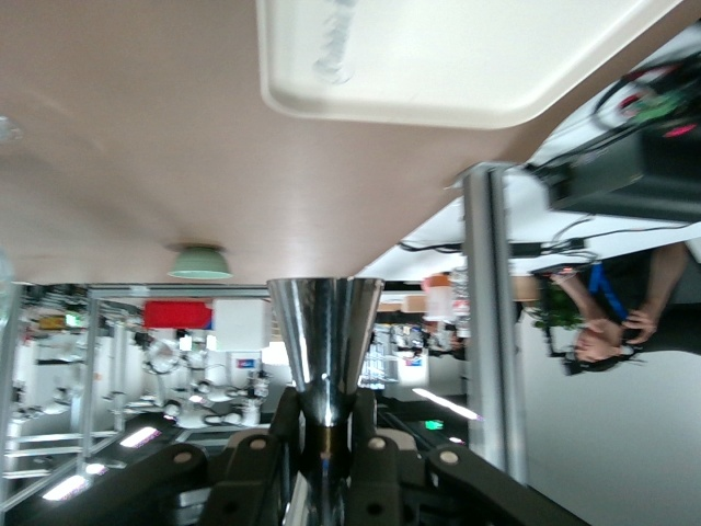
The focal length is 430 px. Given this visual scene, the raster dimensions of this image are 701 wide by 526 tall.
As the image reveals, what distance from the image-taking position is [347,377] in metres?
0.14

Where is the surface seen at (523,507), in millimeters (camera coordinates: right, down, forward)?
(37, 52, 91)

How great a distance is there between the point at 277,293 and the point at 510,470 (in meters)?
0.39

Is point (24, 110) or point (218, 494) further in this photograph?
point (24, 110)

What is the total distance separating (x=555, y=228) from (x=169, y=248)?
2.617 ft

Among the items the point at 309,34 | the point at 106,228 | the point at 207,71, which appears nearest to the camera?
the point at 309,34

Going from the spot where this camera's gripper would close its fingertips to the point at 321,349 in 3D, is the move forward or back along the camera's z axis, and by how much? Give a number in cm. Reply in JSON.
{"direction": "back", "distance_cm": 2.4}

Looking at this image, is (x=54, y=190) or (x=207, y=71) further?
(x=54, y=190)

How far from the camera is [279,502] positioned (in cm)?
11.7

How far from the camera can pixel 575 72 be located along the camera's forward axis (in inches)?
11.65

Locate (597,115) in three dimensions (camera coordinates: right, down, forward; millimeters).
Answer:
(213, -133, 369)

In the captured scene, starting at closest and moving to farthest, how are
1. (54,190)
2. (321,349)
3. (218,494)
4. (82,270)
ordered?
1. (218,494)
2. (321,349)
3. (54,190)
4. (82,270)

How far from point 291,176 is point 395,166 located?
125 mm

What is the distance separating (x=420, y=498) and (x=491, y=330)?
37.4 cm

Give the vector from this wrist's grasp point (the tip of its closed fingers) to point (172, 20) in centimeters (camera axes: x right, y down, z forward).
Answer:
(-9.7, -20.9, 8.5)

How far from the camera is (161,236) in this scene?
813 mm

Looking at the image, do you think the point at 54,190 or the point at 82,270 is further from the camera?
the point at 82,270

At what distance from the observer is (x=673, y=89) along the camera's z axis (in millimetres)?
324

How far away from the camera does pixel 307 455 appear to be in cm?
14.3

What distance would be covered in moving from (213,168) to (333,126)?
0.17 m

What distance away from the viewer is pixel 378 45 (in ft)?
0.89

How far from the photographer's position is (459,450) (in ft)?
0.36

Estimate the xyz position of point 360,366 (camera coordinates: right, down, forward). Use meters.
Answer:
(0.002, 0.035, 0.149)

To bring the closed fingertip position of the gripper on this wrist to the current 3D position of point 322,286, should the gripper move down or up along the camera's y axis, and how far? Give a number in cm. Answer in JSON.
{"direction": "up", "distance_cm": 5.6}

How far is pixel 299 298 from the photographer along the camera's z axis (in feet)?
0.45

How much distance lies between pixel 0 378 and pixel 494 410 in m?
1.69

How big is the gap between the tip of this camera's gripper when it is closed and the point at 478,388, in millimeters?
327
